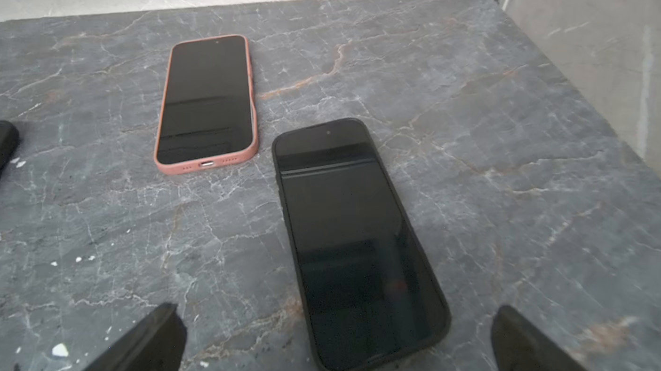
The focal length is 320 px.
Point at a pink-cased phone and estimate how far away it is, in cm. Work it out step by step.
Position in the image: (205, 100)
Opposite edges: (161, 108), (254, 99)
Apparent size = sqrt((254 - 161)**2 + (108 - 99)**2) = 93 px
Real size ~ 7.4 cm
Depth = focal length * real size / apparent size = 320 * 7.4 / 93 = 25.5 cm
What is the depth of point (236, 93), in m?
0.266
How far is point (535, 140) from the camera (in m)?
0.251
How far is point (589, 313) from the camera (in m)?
0.174
